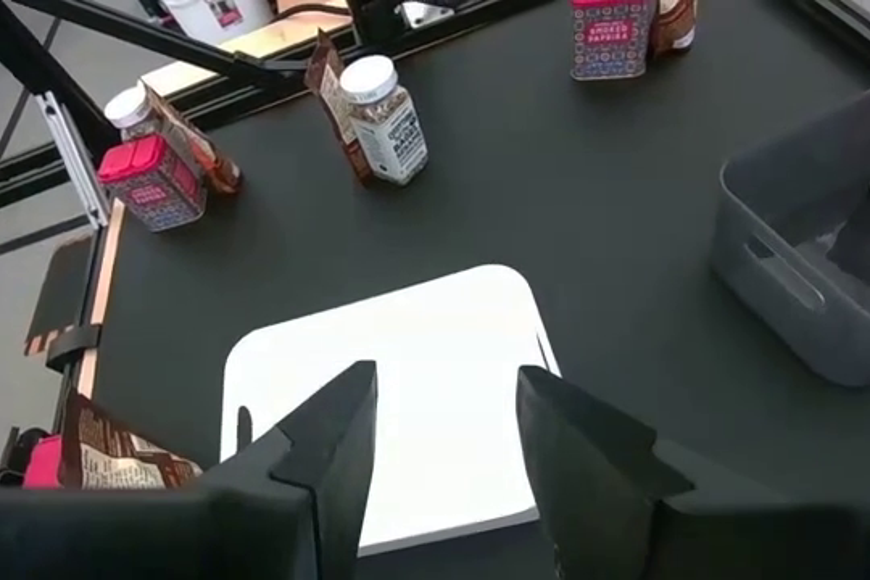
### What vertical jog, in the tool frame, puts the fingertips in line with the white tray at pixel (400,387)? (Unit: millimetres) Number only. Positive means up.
-101

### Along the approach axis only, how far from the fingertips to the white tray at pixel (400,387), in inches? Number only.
6.5

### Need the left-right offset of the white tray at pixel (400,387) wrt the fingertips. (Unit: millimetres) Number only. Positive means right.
-12

